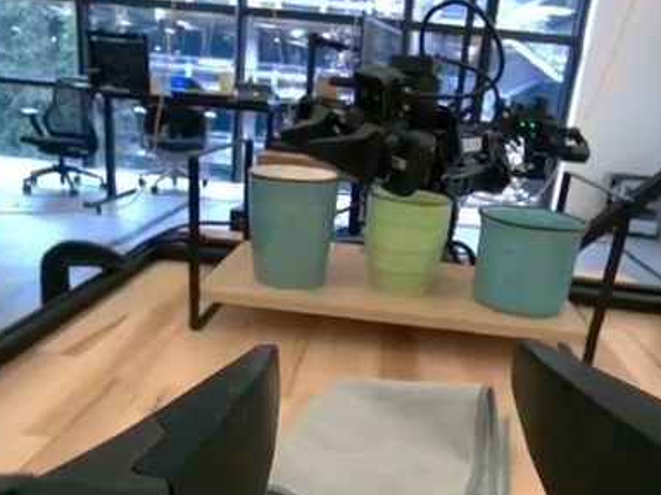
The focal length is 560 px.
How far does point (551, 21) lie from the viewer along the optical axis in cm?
434.3

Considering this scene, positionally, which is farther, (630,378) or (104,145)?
(104,145)

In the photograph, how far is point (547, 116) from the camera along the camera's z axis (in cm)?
201.1

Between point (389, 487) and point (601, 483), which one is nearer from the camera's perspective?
point (601, 483)

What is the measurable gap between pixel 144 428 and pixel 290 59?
15.428 feet

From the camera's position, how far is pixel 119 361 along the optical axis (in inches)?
19.95

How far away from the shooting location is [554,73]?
4.434 metres

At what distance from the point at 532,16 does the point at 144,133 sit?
10.451 ft

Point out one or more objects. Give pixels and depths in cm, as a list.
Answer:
- shelf (371,297): 59.1 cm

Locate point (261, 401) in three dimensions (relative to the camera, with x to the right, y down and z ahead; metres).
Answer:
(-0.011, 0.024, 0.088)

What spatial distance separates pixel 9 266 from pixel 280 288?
3058mm

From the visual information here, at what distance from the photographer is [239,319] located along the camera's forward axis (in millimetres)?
614

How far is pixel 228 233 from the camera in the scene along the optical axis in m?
0.866

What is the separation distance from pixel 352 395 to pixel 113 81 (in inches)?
159.56

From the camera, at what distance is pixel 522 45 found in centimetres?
442.4

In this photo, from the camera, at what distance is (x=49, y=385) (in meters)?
0.456

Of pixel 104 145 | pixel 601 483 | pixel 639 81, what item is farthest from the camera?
pixel 104 145

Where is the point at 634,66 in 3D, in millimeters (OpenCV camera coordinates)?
(2333, -1390, 4271)
